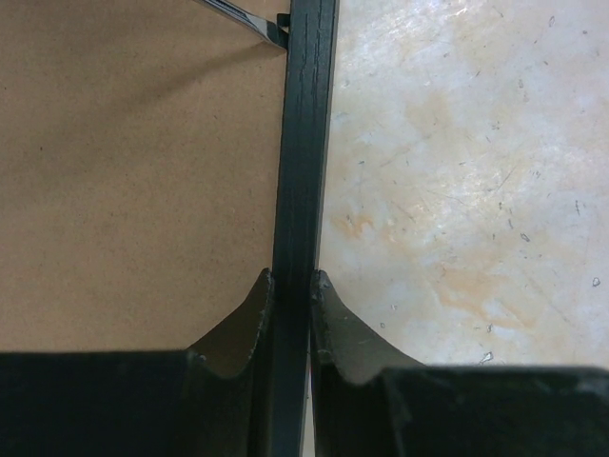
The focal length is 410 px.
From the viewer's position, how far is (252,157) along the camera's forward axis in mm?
153

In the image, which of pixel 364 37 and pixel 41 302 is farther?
pixel 41 302

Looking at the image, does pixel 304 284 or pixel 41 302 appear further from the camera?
pixel 41 302

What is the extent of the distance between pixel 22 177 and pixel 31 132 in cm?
1.9

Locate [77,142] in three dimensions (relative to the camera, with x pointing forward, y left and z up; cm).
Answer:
(16.2, 9.1, 3.5)

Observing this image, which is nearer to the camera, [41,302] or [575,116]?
[575,116]

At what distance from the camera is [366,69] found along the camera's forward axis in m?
0.151

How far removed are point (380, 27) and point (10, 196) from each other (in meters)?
0.164

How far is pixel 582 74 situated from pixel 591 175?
3.4 centimetres

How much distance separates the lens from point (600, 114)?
14.1cm

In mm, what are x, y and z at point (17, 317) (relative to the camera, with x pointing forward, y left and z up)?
(176, 126, -39)

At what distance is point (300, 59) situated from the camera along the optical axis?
14.4 centimetres

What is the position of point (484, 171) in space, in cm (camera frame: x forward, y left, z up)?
(14.8, -6.5, 2.0)

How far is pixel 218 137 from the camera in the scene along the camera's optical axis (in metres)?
0.154

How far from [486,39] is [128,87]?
0.132 metres

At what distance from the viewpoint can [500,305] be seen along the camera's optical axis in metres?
0.152

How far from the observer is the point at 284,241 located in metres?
0.149

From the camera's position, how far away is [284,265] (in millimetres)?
149

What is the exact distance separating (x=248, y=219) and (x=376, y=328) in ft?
0.213

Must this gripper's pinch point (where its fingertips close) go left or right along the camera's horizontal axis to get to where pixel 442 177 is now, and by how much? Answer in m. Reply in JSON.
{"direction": "right", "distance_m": 0.054}

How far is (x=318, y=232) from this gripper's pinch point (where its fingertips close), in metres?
0.020

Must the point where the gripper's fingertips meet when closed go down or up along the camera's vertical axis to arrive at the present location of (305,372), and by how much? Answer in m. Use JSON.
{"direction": "down", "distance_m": 0.035}

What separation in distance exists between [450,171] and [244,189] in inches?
3.00

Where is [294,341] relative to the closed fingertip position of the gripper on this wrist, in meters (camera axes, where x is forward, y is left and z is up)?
(0.002, 0.000, -0.022)

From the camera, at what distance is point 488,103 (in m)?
0.146
